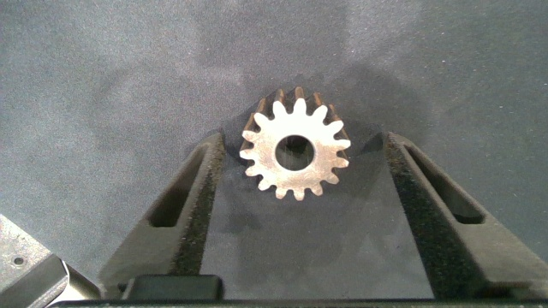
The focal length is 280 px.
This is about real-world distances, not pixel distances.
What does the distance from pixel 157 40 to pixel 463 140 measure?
0.461 feet

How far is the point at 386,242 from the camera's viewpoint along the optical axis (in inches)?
5.93

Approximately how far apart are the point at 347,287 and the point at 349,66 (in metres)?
0.13

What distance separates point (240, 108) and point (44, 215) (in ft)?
0.42

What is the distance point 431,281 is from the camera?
0.09m

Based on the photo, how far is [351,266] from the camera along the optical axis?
0.16 metres

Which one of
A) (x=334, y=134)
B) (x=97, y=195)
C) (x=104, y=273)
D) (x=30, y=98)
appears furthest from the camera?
(x=97, y=195)

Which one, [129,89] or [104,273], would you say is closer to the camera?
[104,273]

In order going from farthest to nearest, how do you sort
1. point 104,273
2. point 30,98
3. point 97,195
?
1. point 97,195
2. point 30,98
3. point 104,273

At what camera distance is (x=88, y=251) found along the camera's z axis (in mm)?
164

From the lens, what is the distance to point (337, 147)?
10.1cm

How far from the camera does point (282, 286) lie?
16.7cm

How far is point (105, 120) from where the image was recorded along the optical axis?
0.13 m

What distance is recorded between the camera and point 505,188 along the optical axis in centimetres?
13.4

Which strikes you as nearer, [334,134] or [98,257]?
[334,134]

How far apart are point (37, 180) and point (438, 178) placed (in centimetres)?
18.8

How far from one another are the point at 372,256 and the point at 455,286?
0.09 meters

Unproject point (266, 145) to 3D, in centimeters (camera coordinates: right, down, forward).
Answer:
(-0.4, -0.3, 10.1)

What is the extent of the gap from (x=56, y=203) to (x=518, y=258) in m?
0.20

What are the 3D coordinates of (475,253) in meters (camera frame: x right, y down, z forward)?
(0.048, 0.024, 0.067)

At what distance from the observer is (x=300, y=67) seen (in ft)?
0.38

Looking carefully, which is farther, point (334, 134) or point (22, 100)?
point (22, 100)

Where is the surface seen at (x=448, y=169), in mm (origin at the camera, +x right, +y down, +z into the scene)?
(81, 7, 131)
